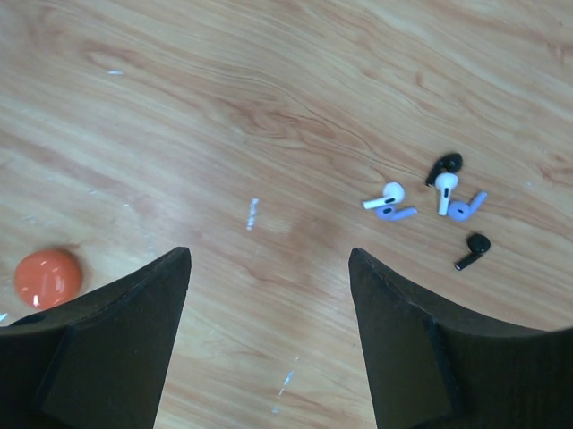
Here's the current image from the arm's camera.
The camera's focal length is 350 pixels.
The distance from the camera to point 443,54 is 10.3 in.
Point 177,109 lies at a distance from point 288,36 of about 4.1 in.
From the lens, point 42,138 is about 11.1 in away.
The camera depth at point 177,109 is 10.8 in.
The camera is separated from point 443,67 by 10.4 in.
The distance from the camera to point 344,264 is 11.1 in.
The camera is separated from point 288,36 by 10.5 in.
The vector from point 238,30 to point 42,138 has a length of 7.1 in.
